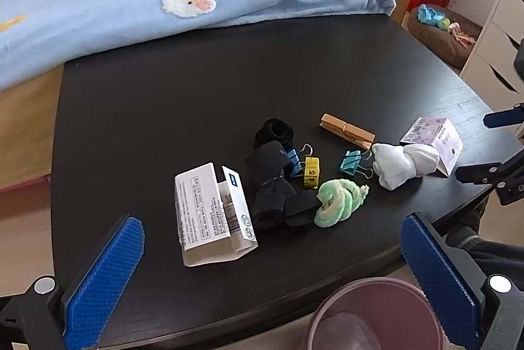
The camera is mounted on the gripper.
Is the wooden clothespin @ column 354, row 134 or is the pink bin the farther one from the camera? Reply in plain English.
The pink bin sits farther back.
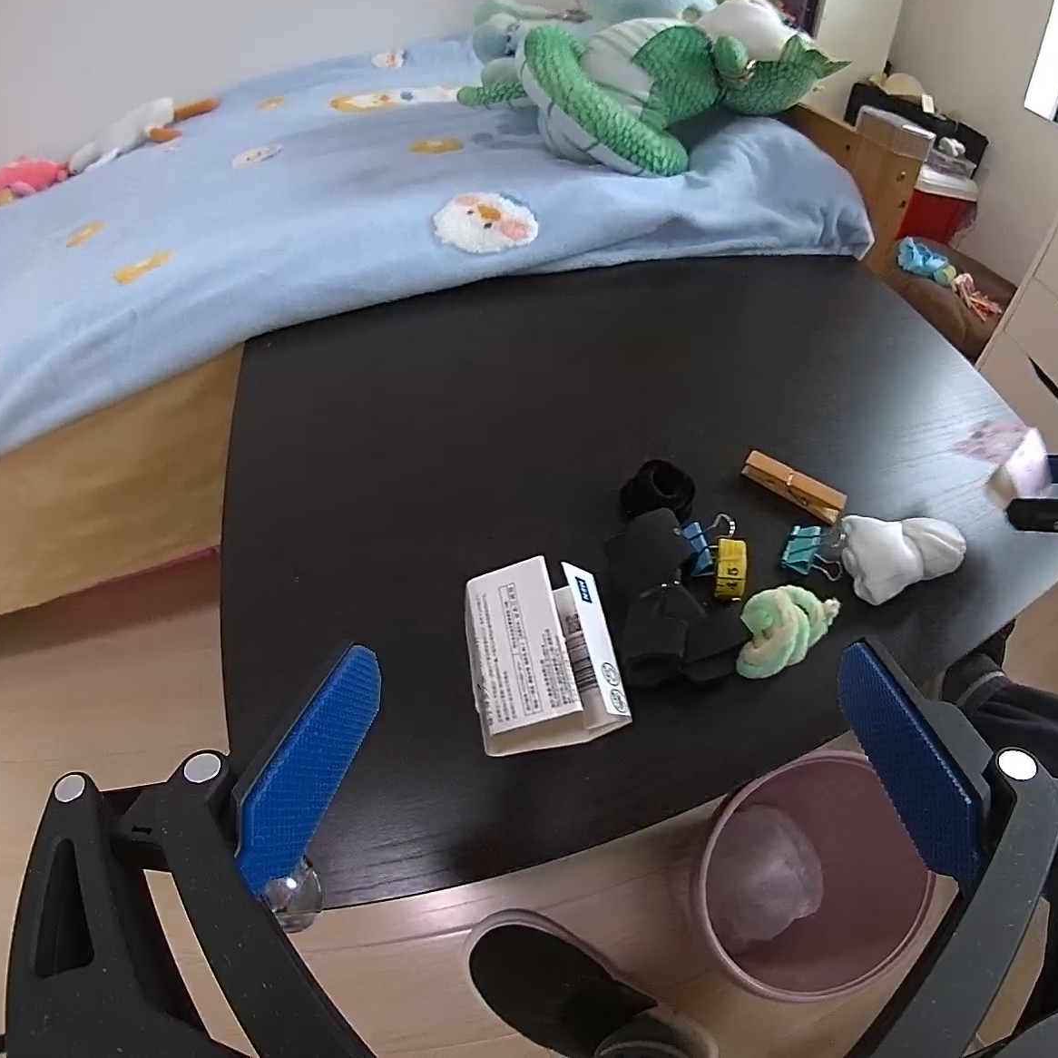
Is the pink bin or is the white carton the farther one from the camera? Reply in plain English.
The pink bin sits farther back.
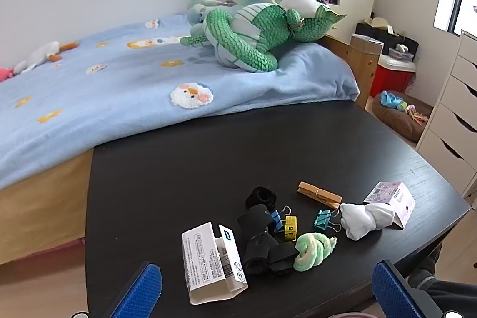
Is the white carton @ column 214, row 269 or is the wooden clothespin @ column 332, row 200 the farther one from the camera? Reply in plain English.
The wooden clothespin sits farther back.
